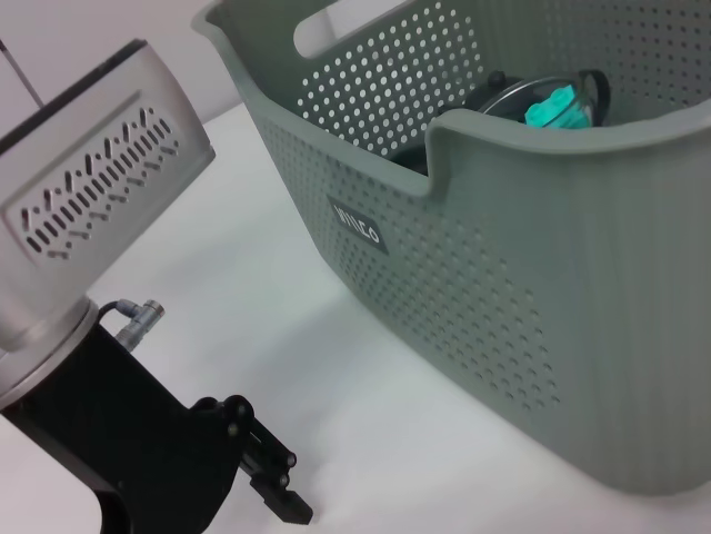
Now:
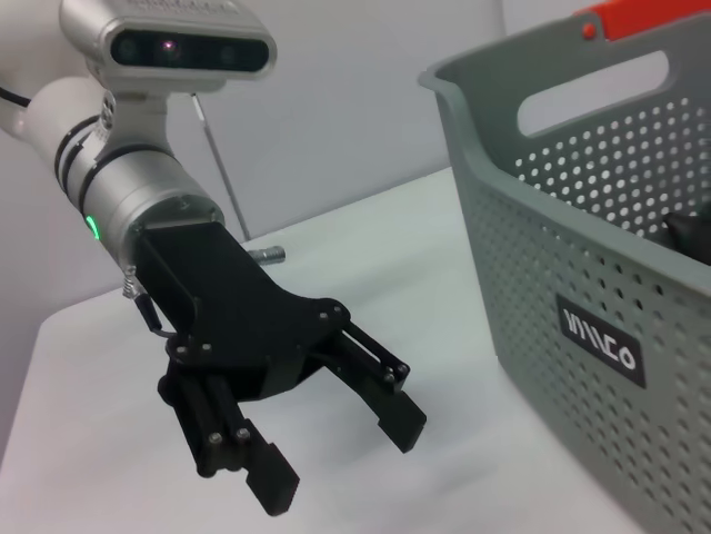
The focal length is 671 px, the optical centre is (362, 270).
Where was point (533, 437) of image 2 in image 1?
[348, 311]
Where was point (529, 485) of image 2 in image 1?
[345, 347]
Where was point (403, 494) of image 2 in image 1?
[250, 377]
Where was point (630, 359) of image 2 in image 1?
[375, 235]
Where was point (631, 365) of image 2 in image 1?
[377, 239]
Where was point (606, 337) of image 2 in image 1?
[359, 222]
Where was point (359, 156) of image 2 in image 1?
[183, 88]
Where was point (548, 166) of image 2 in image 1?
[331, 82]
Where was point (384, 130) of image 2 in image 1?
[203, 59]
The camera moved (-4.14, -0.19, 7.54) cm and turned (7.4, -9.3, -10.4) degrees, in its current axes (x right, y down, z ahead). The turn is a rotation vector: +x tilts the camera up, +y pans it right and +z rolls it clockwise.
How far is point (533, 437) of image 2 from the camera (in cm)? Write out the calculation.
Match in image 1: (348, 311)
Lens distortion: small
With the camera's turn undone = (348, 311) rotated by (-7.4, 9.3, 10.4) degrees = (442, 406)
Parallax in x = 442 - 533 = -91 px
Pixels from centre = 442 - 362 = 80 px
Depth = (focal length · move right - pixels from centre · move ahead) / parallax = (671 · (-4.14) - 80 · 7.54) / (-91) = (-2777.94 - 603.2) / (-91) = -3381.14 / (-91) = 37.2 cm
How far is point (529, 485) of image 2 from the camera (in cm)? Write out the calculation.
Match in image 1: (345, 347)
Lens distortion: small
With the camera's turn undone = (345, 347) rotated by (-7.4, 9.3, 10.4) degrees = (433, 443)
Parallax in x = 433 - 529 = -96 px
Pixels from centre = 433 - 362 = 71 px
Depth = (focal length · move right - pixels from centre · move ahead) / parallax = (671 · (-4.14) - 71 · 7.54) / (-96) = (-2777.94 - 535.34) / (-96) = -3313.28 / (-96) = 34.5 cm
